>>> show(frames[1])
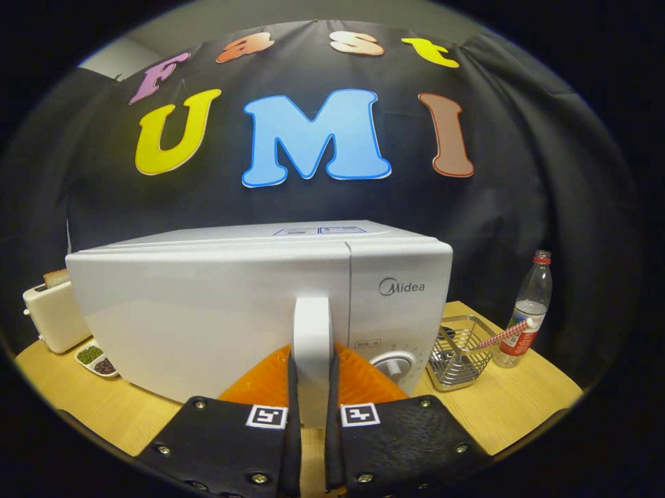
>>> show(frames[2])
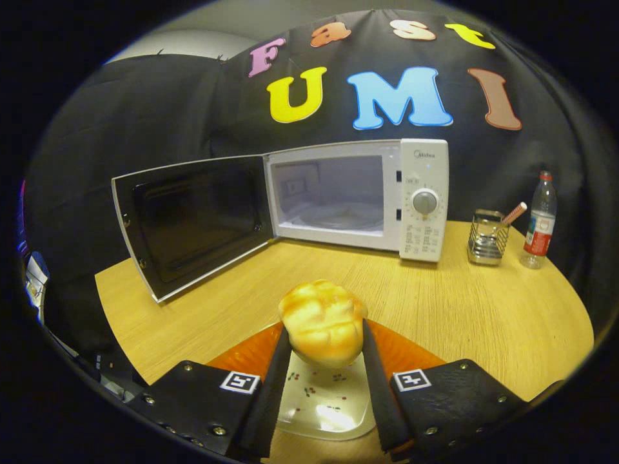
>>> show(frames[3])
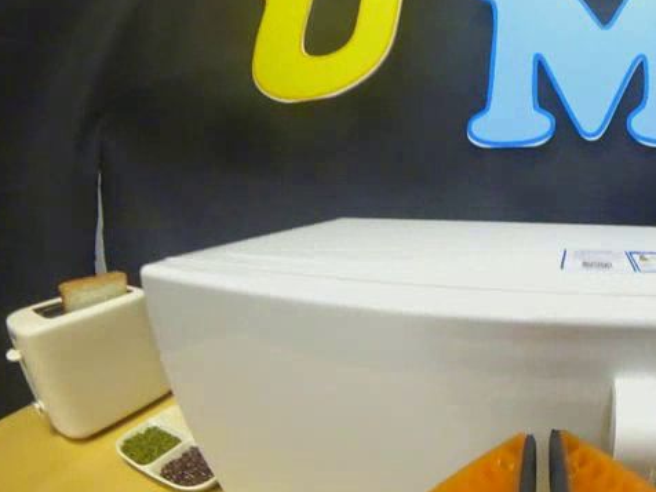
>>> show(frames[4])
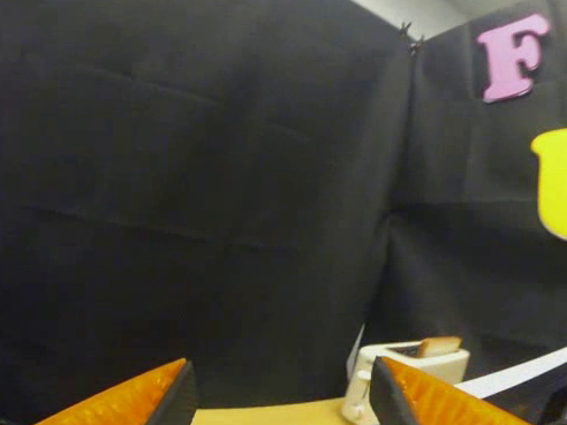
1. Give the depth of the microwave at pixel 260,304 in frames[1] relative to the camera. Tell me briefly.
12.7 centimetres.
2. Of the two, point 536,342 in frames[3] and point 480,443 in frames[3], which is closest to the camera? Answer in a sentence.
Point 536,342 in frames[3] is closer.
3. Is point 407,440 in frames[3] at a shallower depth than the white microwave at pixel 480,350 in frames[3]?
No
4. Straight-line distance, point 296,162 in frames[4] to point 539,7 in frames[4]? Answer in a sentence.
They're about 98.5 centimetres apart.
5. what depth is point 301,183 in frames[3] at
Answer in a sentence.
That's 68.8 centimetres.
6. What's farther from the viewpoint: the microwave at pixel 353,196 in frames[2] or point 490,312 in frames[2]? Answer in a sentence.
It's the microwave at pixel 353,196 in frames[2].
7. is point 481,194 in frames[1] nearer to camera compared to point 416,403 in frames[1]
No
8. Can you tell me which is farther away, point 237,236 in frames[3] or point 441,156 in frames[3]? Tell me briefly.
Probably point 237,236 in frames[3].
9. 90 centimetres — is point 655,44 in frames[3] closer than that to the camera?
Yes
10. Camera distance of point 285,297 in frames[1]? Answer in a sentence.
I'd say 12.7 centimetres.
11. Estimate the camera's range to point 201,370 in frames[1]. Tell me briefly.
13.4 centimetres.
